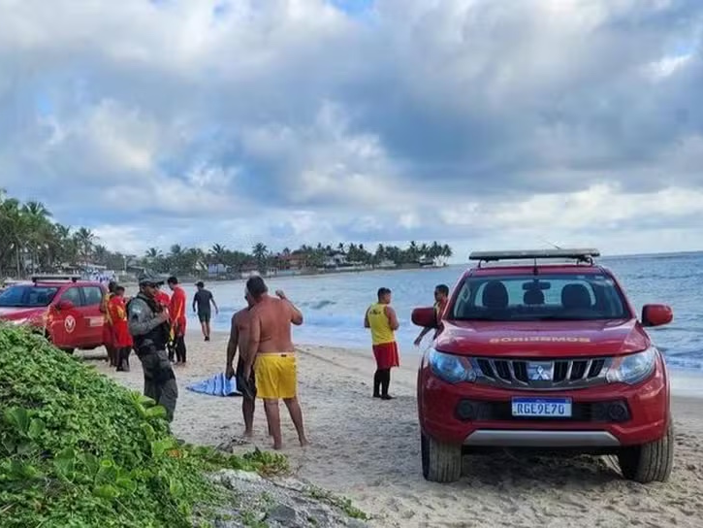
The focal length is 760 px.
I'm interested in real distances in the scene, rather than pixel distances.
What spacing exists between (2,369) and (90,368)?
0.66 metres

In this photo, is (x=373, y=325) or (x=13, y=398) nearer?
(x=13, y=398)

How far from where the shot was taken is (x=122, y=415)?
3960 millimetres

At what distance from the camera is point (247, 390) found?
24.4 ft

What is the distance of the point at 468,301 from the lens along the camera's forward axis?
22.5 feet

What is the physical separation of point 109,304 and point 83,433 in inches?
395

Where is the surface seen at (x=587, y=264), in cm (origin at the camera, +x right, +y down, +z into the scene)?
(220, 1, 720)

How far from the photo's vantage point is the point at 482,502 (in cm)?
560

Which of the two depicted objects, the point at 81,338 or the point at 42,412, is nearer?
the point at 42,412

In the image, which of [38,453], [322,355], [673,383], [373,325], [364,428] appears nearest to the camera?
[38,453]

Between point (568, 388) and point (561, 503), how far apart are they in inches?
34.3

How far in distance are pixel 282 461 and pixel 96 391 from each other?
8.93 ft

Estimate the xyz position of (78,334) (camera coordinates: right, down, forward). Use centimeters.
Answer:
(-537, 138, 1483)

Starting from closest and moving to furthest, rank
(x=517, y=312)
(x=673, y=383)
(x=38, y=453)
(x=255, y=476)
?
1. (x=38, y=453)
2. (x=255, y=476)
3. (x=517, y=312)
4. (x=673, y=383)

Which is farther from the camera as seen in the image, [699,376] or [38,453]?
[699,376]

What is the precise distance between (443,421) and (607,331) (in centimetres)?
143

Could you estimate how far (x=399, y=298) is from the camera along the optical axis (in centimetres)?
6055

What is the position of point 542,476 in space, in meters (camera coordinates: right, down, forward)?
(1.57, 1.74, 6.32)

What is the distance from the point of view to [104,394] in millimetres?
4060

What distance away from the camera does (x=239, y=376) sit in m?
7.58

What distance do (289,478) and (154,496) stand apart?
1988mm

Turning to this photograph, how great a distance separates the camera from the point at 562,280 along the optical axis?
690 centimetres

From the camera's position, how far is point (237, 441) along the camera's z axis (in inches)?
295
